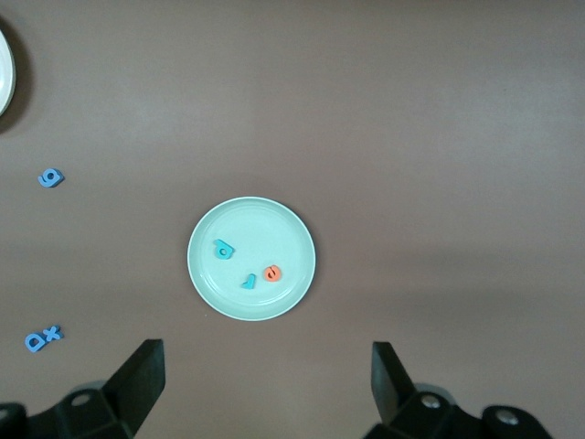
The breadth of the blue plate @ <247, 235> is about 0.197 meters.
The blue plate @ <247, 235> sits 0.564 meters from the camera.
